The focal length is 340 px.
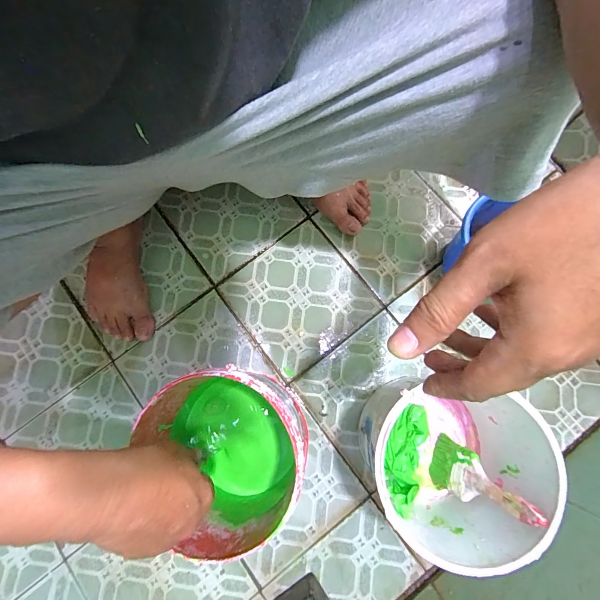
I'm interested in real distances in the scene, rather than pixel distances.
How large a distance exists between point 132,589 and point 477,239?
649 millimetres

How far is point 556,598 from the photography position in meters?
0.346

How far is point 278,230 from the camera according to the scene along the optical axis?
59.8 centimetres

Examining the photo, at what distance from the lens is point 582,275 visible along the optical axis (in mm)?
126

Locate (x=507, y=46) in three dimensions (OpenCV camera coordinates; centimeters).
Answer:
(13.8, -16.9, 22.5)

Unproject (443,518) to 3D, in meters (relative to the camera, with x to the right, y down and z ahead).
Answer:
(0.187, 0.285, 0.441)

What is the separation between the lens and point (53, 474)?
0.683 feet

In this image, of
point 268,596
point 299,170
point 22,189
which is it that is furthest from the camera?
point 268,596

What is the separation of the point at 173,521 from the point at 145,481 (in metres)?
0.047

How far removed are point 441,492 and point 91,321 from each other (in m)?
0.613

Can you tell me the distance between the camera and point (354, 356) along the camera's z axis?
0.551 m

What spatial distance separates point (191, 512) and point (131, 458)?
7.4 cm

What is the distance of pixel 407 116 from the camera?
273 mm

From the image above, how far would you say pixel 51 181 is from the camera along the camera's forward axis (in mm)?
262

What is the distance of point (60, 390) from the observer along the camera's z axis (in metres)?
0.549

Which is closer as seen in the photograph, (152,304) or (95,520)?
(95,520)

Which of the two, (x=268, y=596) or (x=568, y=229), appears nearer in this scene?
(x=568, y=229)

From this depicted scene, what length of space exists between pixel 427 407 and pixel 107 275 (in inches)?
21.50

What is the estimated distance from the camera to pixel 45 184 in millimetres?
260

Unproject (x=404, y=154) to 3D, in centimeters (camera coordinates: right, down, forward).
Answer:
(9.6, -13.4, 31.1)

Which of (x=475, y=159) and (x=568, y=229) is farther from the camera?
(x=475, y=159)

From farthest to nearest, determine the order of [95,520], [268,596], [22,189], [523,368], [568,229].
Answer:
[268,596] > [22,189] > [95,520] > [523,368] > [568,229]

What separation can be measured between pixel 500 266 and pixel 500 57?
0.180 meters
